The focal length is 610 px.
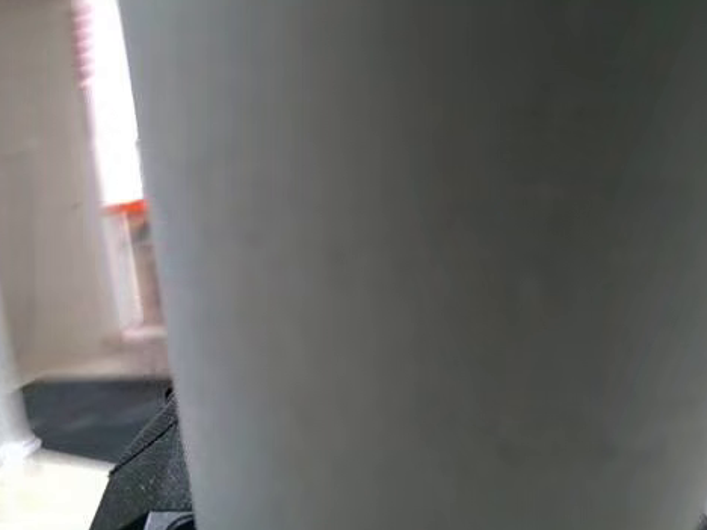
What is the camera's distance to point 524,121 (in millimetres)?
40

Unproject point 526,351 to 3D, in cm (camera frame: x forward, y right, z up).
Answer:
(4.6, 1.3, -0.6)

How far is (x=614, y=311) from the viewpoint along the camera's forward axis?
1.78 inches

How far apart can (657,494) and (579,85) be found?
1.46 inches

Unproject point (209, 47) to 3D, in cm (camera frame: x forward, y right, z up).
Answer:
(4.3, -1.0, 1.6)

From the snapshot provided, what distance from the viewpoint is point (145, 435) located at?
0.080 meters

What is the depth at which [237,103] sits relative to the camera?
4.3cm

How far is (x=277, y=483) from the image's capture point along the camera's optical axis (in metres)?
0.054

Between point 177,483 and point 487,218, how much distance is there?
1.86 inches

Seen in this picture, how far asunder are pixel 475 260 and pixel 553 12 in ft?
0.054

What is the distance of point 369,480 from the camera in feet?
0.168

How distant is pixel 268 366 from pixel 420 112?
0.078 feet

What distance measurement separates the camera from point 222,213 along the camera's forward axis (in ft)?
0.155

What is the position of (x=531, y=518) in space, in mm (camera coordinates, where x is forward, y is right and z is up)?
(52, 15, -21)

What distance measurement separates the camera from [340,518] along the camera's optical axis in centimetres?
5.3

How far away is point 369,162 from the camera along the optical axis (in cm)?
4.2

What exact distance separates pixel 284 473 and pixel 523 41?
3.9cm

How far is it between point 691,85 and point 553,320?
18 mm
